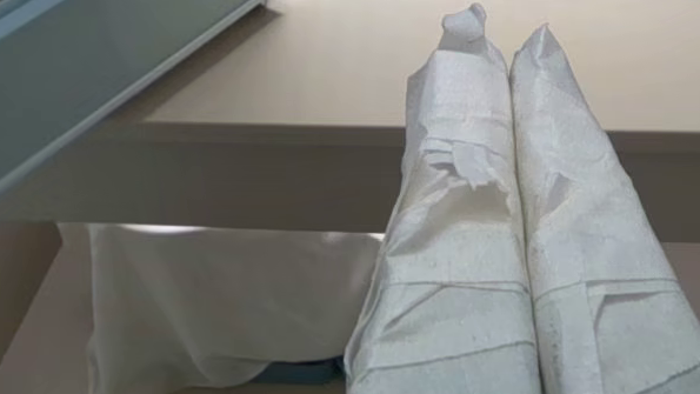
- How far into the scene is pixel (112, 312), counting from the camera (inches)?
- 30.5 inches.
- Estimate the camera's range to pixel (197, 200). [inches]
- 18.1 inches.
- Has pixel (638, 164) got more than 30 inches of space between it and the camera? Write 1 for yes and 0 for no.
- 0
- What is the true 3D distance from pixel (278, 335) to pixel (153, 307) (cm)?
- 12.0 centimeters.
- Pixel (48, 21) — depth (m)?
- 0.345 meters.
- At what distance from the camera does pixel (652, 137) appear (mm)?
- 363 millimeters.
